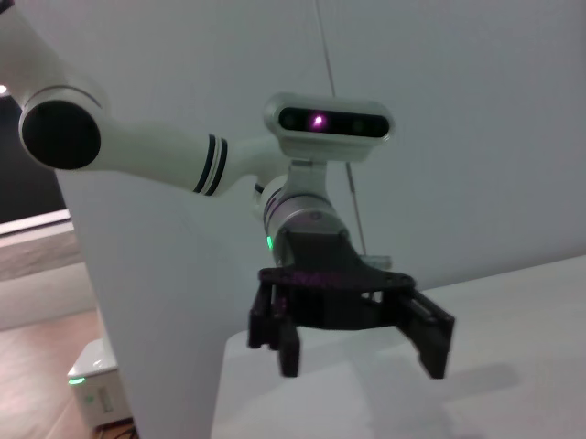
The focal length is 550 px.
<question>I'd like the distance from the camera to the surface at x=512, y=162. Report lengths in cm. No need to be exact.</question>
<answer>It's about 82 cm away.</answer>
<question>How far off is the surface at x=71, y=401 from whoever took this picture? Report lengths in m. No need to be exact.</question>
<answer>Approximately 2.04 m.</answer>
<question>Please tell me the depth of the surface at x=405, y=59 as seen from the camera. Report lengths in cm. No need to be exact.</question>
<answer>Roughly 77 cm.</answer>
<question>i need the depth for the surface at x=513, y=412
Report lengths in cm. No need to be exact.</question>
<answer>It's roughly 48 cm from the lens.</answer>
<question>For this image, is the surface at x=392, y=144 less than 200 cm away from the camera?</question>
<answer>Yes</answer>
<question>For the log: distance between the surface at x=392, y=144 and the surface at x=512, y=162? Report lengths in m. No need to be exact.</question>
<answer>My estimate is 0.18 m.</answer>
